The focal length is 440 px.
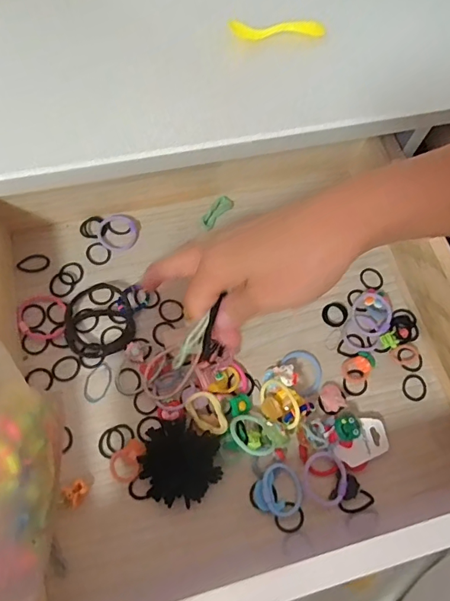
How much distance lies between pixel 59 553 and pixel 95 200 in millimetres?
264

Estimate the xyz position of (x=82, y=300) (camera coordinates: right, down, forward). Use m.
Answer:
(-0.117, 0.000, 0.359)

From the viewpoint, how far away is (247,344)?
0.365 meters

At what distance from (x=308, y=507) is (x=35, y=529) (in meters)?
0.196

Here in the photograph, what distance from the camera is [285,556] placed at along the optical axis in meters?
0.300

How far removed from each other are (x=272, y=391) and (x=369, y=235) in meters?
0.165

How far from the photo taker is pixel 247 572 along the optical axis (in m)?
0.293

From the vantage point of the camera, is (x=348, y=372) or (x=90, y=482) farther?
(x=348, y=372)

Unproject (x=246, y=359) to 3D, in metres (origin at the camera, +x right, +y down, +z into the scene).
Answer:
(0.017, 0.049, 0.361)

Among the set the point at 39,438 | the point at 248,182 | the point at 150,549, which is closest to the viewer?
the point at 39,438

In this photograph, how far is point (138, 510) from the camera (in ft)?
0.995

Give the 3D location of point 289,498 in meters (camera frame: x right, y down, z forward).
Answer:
(0.046, 0.142, 0.313)

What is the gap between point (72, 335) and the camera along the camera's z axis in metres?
0.342

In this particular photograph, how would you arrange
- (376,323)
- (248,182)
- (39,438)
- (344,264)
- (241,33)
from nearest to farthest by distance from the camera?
(39,438) < (344,264) < (241,33) < (376,323) < (248,182)

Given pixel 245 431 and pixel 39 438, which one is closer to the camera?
pixel 39 438

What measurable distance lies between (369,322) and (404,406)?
0.238 ft

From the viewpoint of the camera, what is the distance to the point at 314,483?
1.041 ft

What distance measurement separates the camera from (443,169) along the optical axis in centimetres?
19.1

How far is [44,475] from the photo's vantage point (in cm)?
20.1

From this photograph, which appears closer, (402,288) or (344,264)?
(344,264)

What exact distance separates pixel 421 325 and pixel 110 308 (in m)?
0.260

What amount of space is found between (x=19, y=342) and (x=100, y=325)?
0.062 meters

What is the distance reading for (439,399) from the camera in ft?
1.148
